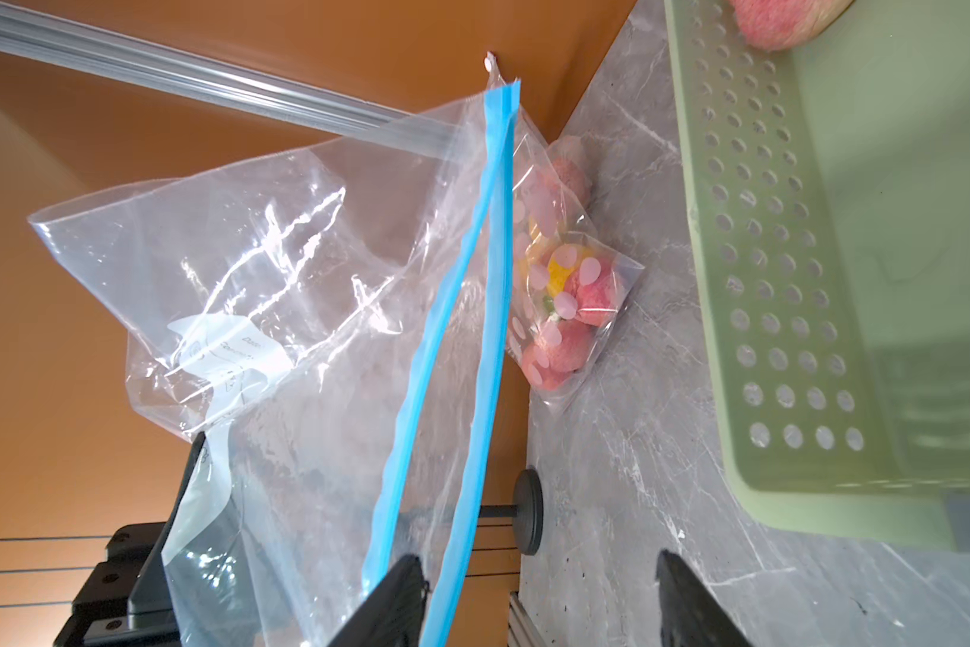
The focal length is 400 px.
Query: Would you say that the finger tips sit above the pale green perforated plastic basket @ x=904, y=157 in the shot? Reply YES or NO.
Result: NO
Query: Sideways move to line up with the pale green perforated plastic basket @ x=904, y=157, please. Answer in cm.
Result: 15.8 cm to the right
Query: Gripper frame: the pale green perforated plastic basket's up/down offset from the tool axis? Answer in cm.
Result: 8.0 cm up
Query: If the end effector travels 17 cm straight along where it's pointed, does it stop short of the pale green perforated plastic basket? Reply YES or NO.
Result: NO
